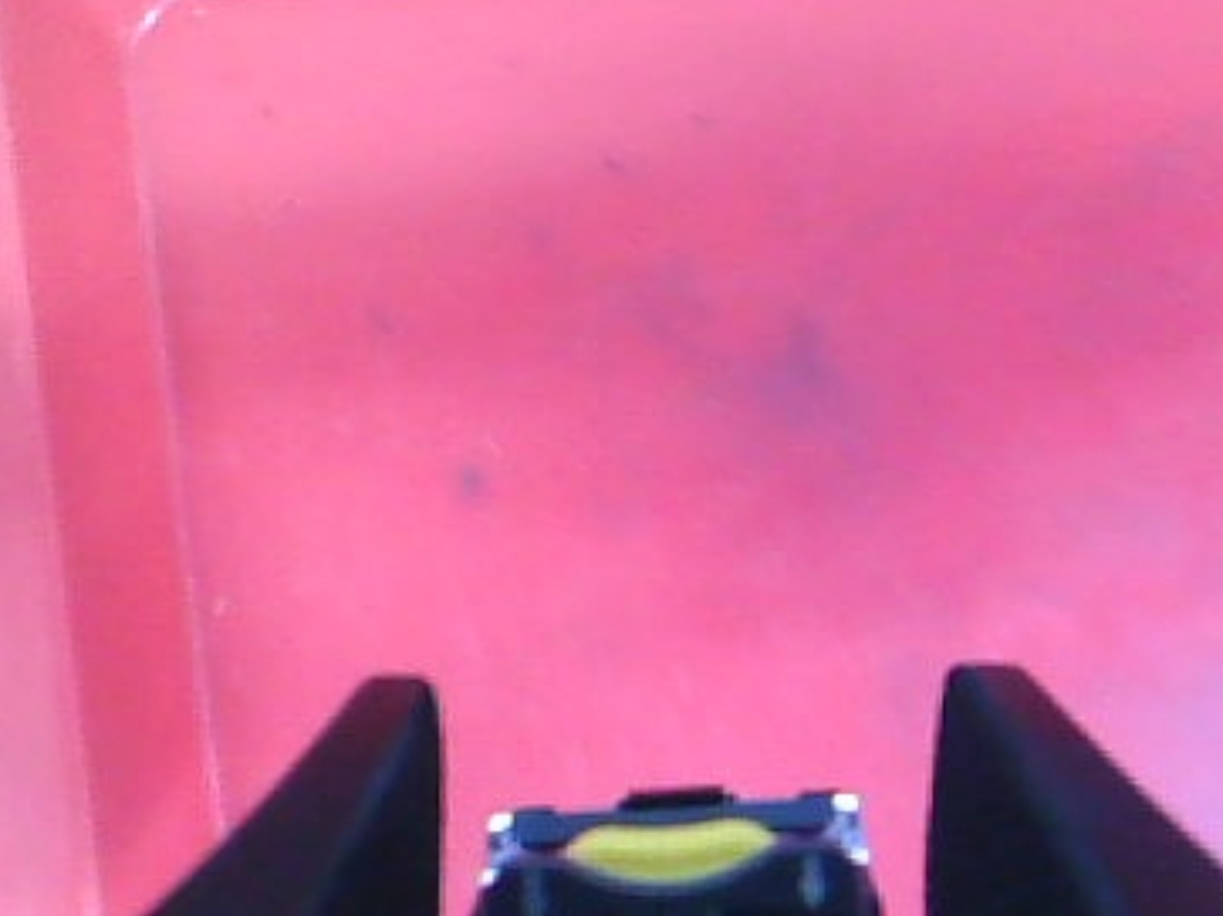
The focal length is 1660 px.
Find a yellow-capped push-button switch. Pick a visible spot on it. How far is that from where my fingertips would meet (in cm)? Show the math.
Where the fingertips would meet: at (703, 785), depth ≈ 12.0 cm
Yellow-capped push-button switch: at (690, 850), depth ≈ 10.8 cm
Forward = object depth - fingertip depth = 10.8 - 12.0 = -1.2 cm
Right of the fingertips ≈ -0.1 cm
Down from the fingertips ≈ 0.1 cm
Distance = √(forward² + right² + down²) = √((-1.2)² + (-0.1)² + 0.1²) = 1.2 cm
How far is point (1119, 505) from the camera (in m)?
0.254
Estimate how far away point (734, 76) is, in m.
0.254
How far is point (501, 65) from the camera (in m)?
0.248
